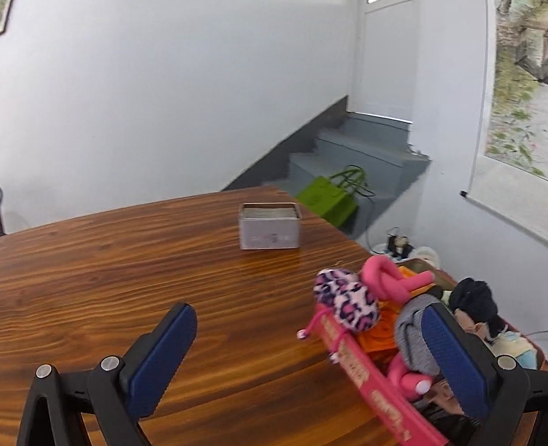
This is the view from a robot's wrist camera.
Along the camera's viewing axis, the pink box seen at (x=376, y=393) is 201 millimeters out.
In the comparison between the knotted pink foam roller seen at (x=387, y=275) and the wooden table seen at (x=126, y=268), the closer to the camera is the knotted pink foam roller.
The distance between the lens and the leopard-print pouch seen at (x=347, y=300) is 227 millimeters.
